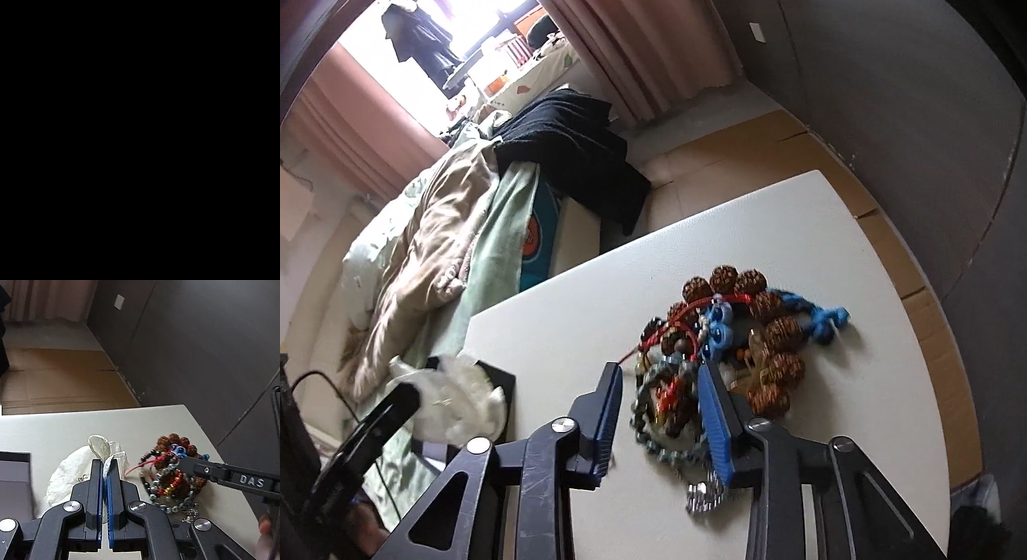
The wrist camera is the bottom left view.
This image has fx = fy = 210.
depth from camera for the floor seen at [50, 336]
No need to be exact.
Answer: ~125 centimeters
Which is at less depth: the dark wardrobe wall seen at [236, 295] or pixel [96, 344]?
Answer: the dark wardrobe wall seen at [236, 295]
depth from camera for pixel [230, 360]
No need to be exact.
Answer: ~66 centimeters
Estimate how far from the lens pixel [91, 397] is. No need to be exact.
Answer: ~99 centimeters
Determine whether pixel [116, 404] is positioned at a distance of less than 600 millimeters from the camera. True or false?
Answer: false
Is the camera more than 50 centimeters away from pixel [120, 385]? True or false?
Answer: true
